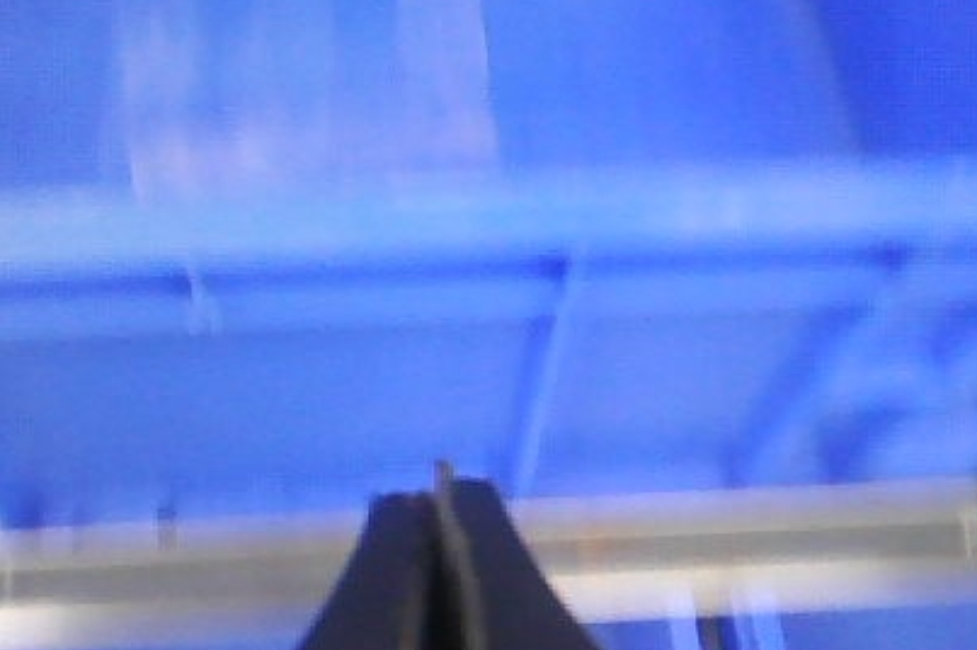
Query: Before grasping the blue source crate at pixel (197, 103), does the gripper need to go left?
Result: Yes
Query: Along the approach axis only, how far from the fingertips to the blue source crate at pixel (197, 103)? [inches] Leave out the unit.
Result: 12.8
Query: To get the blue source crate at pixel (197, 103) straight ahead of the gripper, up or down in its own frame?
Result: down
